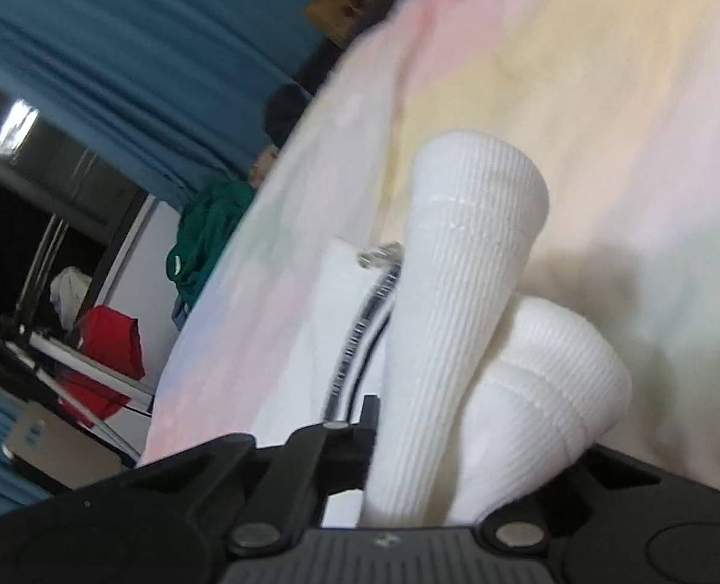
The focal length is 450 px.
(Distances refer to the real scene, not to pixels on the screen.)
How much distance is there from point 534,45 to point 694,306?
269 mm

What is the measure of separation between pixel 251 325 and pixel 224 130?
4.649ft

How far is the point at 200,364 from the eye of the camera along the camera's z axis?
0.518m

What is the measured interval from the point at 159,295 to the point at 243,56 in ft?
3.308

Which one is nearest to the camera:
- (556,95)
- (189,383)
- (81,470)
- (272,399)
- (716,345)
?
(716,345)

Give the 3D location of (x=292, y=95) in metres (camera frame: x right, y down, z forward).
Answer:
(-0.218, -0.616, 1.321)

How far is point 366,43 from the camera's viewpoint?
658 mm

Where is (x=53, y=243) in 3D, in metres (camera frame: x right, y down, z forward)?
(-1.527, -0.245, 1.873)

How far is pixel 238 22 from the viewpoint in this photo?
5.078 ft

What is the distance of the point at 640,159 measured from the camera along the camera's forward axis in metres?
0.178

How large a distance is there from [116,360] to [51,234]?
3.241 ft

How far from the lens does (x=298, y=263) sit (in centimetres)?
42.7

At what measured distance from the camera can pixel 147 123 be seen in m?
1.495

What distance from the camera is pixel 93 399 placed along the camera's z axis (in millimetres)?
1252

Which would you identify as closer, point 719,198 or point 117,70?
point 719,198

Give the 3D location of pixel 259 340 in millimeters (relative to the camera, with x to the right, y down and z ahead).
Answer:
(-93, 44, 411)

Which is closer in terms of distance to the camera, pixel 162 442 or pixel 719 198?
pixel 719 198

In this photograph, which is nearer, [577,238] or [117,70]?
[577,238]

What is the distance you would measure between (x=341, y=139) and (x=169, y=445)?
16.68 inches

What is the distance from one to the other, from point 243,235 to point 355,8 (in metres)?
1.293

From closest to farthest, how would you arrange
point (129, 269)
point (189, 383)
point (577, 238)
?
point (577, 238) < point (189, 383) < point (129, 269)

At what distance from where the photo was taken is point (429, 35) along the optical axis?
482mm

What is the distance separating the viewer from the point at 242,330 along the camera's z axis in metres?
0.462
